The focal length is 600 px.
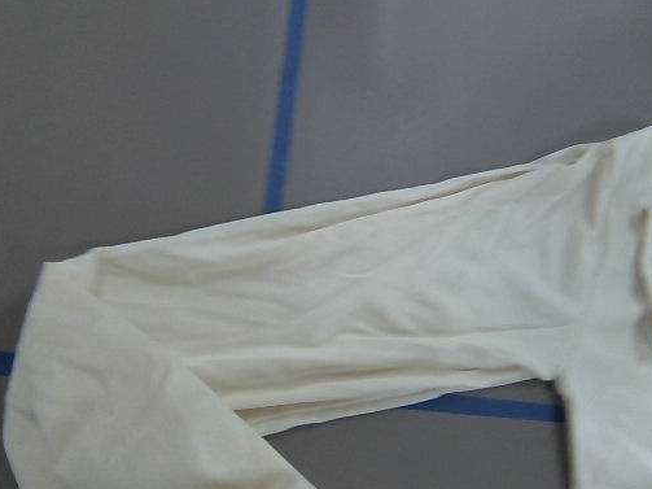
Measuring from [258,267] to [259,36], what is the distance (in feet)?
0.422

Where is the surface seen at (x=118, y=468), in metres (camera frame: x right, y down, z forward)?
(-0.072, 0.078, 0.207)

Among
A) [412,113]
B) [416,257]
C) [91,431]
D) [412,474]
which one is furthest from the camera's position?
[412,113]

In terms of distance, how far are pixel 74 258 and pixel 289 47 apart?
16.0 cm

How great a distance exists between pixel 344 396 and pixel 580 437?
14.8 centimetres

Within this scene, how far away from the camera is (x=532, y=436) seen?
32.9cm

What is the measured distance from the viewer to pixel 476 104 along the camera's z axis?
0.368 m

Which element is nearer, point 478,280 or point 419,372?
point 419,372

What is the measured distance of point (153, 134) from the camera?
0.292 meters

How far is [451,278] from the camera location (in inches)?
12.78

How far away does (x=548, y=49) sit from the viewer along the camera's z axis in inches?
15.73

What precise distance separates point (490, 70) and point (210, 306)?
0.230 metres

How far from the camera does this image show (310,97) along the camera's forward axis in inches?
12.89

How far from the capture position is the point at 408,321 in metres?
0.306

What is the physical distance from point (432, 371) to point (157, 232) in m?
0.154

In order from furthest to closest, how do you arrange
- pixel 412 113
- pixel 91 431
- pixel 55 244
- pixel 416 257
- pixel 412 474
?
pixel 412 113 → pixel 416 257 → pixel 412 474 → pixel 55 244 → pixel 91 431

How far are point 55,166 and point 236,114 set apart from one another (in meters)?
0.091

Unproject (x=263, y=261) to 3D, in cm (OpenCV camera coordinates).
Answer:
(-2.9, 0.8, 28.4)

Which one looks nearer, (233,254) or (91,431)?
(91,431)

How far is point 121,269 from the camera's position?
10.34 inches

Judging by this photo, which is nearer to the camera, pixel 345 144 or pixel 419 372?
pixel 419 372

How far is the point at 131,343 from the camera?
229 millimetres

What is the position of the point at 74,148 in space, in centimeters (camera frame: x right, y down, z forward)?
(-11.5, -4.4, 27.7)
